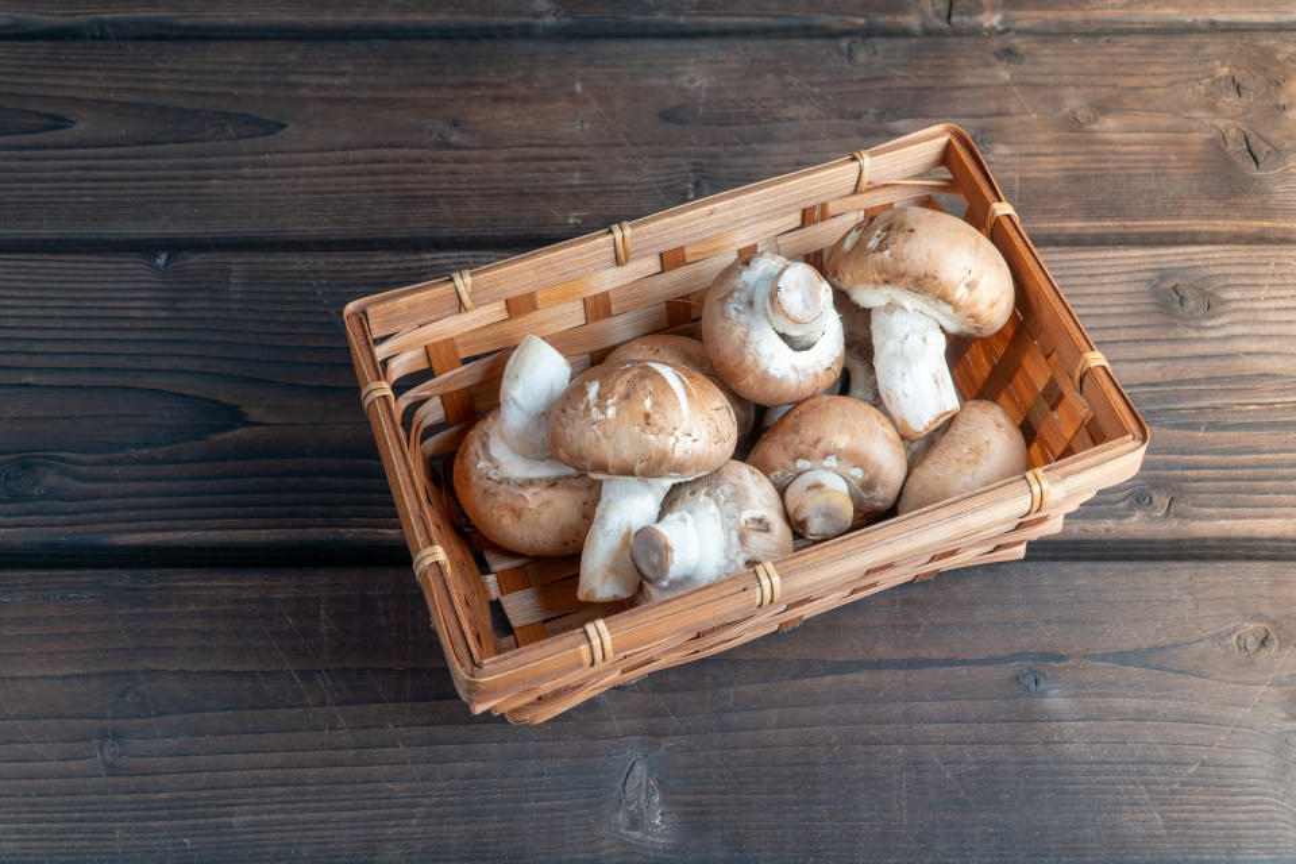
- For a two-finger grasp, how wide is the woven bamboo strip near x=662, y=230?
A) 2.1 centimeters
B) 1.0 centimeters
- B
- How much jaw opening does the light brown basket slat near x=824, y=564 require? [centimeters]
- 1.2 centimeters
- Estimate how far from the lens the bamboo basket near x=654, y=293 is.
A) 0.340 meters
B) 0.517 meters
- B
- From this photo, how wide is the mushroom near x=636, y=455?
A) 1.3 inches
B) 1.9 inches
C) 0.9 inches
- B
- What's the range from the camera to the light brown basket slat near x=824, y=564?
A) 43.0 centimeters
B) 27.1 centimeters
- A
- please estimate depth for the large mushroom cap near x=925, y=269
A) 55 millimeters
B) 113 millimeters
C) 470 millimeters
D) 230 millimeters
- C
